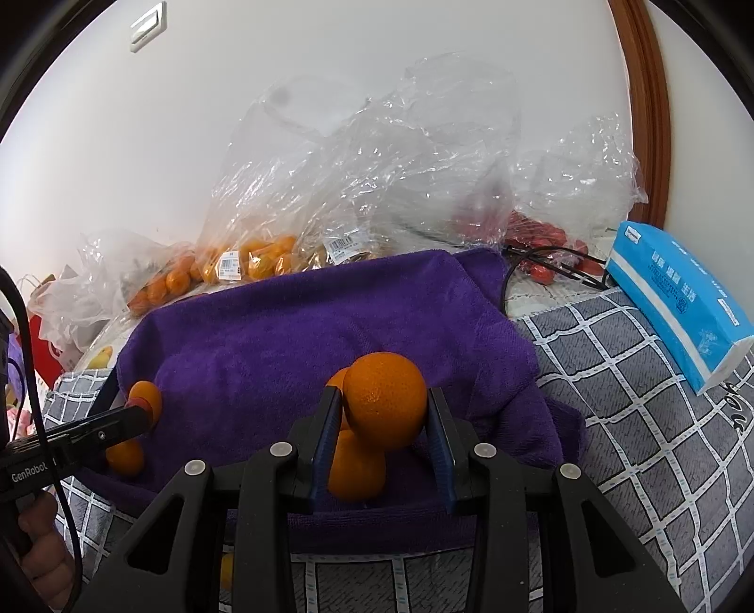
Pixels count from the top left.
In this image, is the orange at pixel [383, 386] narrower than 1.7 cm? nope
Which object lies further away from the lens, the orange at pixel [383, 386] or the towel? the towel
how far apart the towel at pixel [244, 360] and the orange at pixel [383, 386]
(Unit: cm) approximately 16.2 cm
